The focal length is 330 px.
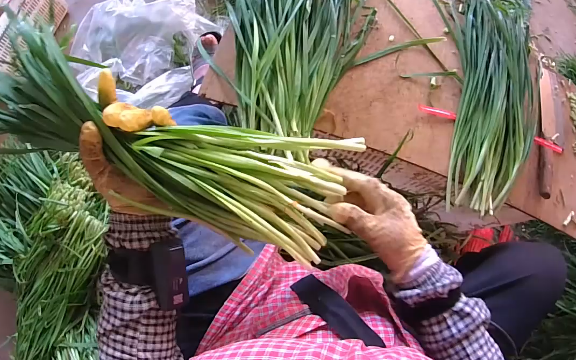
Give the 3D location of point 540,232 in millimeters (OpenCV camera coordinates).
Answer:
(820, 144, 825)

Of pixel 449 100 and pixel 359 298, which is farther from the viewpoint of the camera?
pixel 449 100

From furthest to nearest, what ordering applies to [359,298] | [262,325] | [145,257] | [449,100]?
[449,100]
[359,298]
[262,325]
[145,257]

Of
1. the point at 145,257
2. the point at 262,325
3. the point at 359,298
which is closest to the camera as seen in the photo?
the point at 145,257

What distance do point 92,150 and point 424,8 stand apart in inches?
23.61

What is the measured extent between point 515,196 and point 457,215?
276 mm

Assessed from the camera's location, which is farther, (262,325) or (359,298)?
(359,298)

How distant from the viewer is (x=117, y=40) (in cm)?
95.5

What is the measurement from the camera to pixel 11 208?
2.165ft

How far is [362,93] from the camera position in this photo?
0.49m

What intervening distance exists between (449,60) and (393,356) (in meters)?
0.50

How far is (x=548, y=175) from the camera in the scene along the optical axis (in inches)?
18.22

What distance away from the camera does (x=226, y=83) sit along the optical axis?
49.8cm

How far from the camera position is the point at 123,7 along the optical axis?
0.81m

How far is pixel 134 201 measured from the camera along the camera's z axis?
28.4 centimetres

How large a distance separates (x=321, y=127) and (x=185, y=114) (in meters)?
0.20

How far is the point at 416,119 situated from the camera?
49.1 centimetres

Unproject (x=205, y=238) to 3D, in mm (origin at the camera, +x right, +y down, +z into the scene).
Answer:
(-105, 74, 407)

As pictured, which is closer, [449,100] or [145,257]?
[145,257]

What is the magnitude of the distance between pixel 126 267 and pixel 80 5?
1213mm

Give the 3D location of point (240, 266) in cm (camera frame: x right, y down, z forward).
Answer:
(-6.3, 11.3, 41.9)

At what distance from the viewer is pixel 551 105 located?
1.649ft

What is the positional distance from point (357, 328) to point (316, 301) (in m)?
0.06
